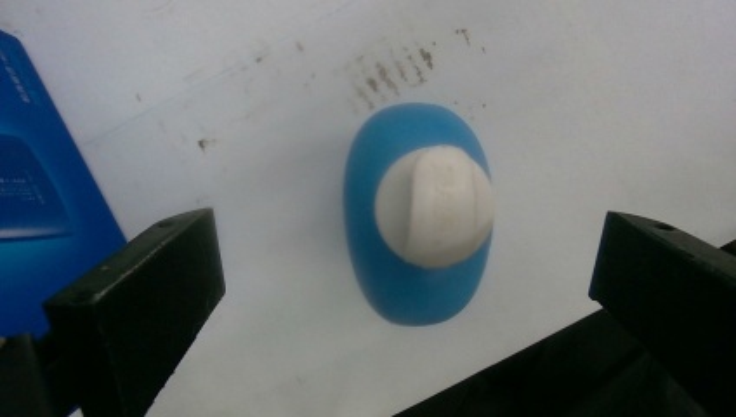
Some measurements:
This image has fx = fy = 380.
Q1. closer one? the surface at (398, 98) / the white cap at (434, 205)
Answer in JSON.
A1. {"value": "white cap at (434, 205)"}

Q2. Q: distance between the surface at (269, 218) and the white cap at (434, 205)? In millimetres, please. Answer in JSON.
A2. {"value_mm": 215}

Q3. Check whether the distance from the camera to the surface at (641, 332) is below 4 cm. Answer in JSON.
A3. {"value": false}

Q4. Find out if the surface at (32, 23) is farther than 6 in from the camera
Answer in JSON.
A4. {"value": true}

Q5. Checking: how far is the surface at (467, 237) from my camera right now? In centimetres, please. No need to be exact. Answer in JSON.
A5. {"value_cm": 10}

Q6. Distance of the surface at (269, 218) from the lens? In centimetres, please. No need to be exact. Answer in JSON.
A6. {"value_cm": 29}

